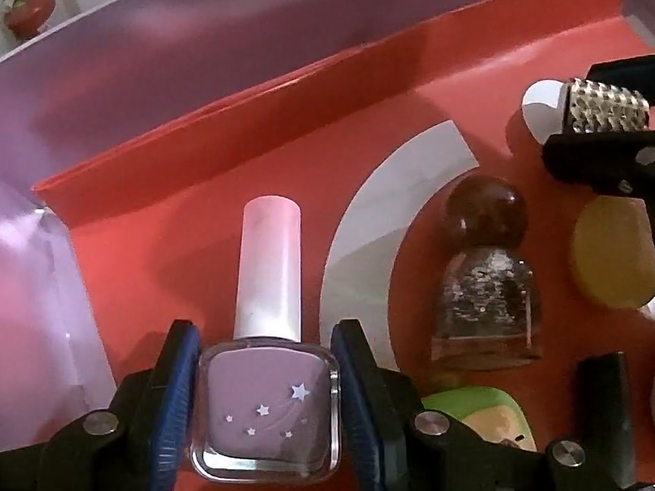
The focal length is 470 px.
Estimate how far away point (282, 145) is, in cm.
15.4
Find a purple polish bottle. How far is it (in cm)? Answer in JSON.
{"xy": [264, 424], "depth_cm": 9.9}
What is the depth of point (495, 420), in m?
0.090
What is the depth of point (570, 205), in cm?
13.5
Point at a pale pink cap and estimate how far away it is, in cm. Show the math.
Position in the image: (268, 273)
Opposite edges: (239, 267), (300, 269)
Size in the image = √((300 - 239)² + (269 - 267)²) = 61 px
Actual size ≈ 1.6 cm
Distance from the camera = focal length · actual size / size in the image = 470 · 1.6 / 61 = 12.3 cm
